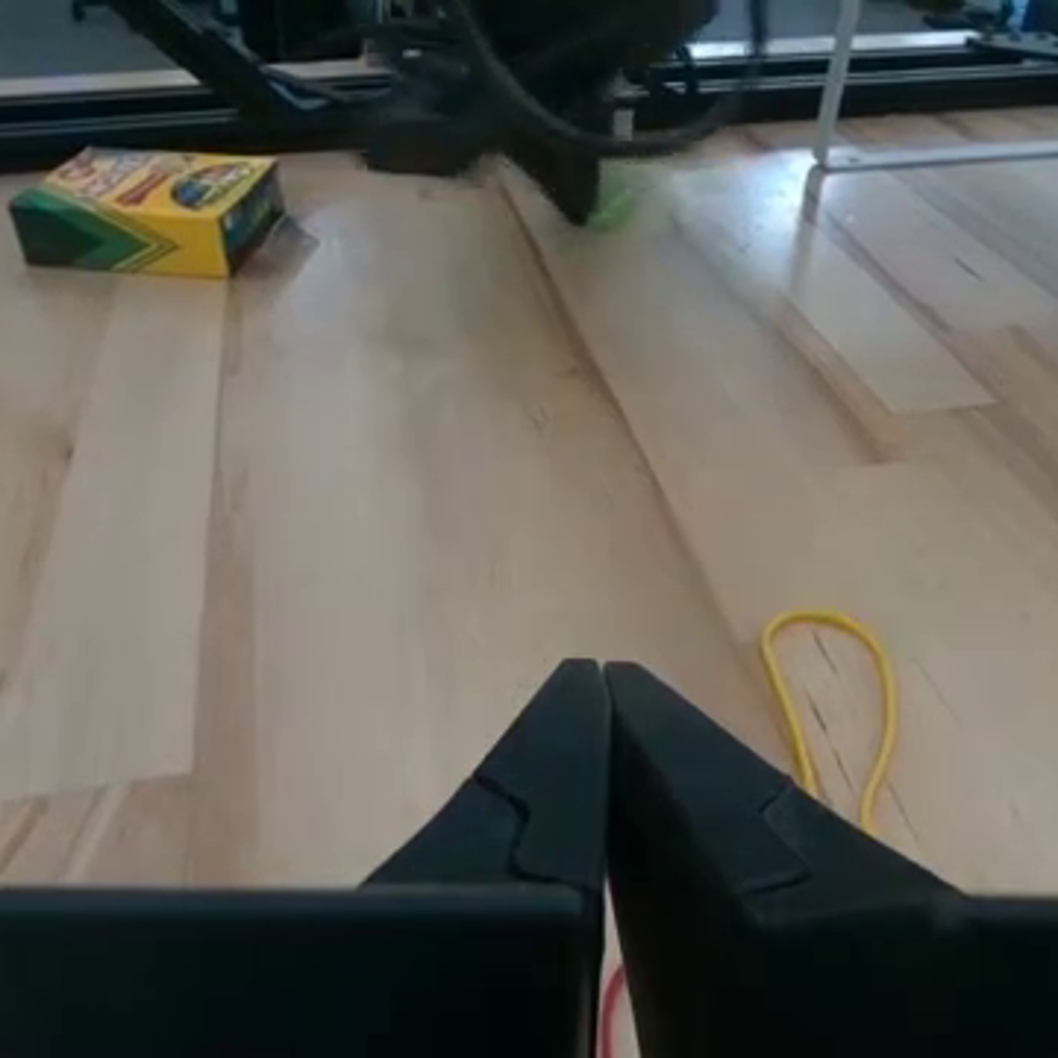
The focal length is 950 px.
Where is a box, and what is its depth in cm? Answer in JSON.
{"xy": [136, 210], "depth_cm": 40.1}
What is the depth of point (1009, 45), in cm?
63.0
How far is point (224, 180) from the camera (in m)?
0.423
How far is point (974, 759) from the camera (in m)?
0.222
